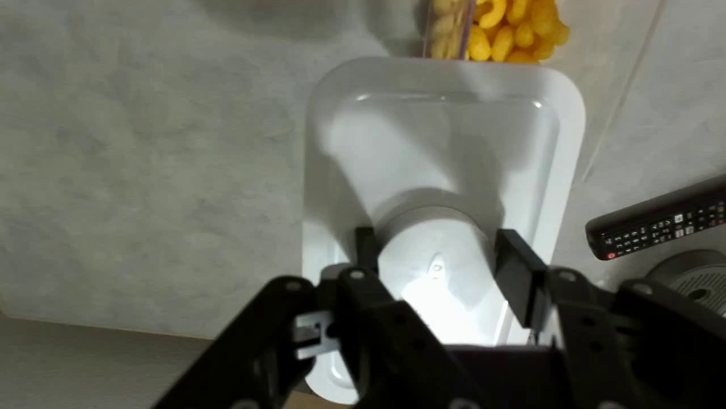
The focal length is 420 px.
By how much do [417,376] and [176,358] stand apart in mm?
642

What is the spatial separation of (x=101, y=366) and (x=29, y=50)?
44.2cm

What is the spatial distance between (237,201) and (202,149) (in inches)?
2.79

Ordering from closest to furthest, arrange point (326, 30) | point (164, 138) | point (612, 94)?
point (326, 30) < point (612, 94) < point (164, 138)

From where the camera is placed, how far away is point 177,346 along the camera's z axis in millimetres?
621

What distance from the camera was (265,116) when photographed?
415 mm

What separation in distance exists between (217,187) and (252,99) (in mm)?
116

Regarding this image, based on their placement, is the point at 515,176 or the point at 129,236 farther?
the point at 129,236

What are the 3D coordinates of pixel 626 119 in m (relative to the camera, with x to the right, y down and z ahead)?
(0.262, -0.087, 0.415)

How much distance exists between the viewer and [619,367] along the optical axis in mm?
79

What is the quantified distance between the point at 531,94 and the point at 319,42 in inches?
10.17

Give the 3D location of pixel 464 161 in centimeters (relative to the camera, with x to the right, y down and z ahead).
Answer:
(4.1, -1.9, 17.0)

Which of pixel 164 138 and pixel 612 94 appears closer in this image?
pixel 612 94

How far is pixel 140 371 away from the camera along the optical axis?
60.6 centimetres

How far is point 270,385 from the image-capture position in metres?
0.09

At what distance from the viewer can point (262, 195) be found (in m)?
0.47

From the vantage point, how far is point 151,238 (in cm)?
50.9

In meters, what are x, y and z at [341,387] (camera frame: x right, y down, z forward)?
(-0.010, 0.084, 0.194)

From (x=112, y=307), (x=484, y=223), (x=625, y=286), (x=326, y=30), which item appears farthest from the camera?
(x=112, y=307)

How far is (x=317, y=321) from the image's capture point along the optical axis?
0.12 m

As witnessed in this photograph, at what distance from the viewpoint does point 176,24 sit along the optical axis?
36.7 cm

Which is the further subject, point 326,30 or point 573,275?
point 326,30

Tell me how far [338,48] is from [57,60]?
0.26 metres
